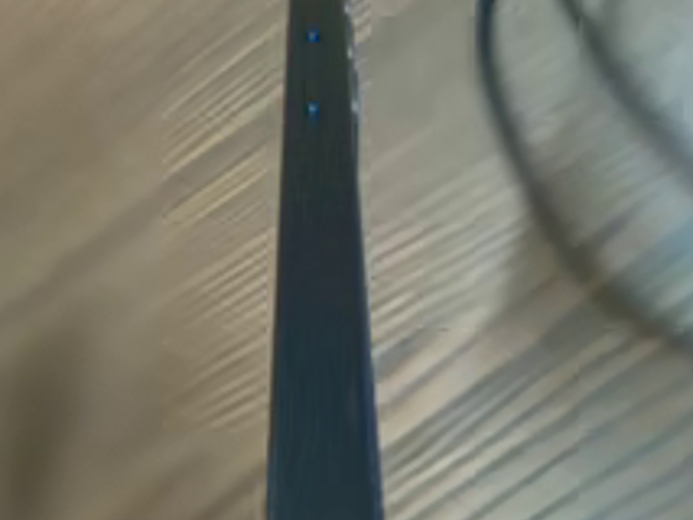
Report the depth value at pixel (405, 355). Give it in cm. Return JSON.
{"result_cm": 32.7}
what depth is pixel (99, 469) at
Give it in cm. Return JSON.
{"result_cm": 37.9}
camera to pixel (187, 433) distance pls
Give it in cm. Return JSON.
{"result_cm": 36.3}
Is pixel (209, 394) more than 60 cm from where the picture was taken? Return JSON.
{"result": false}
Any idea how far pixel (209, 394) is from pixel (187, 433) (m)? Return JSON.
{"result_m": 0.016}
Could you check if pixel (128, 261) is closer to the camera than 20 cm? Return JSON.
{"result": false}
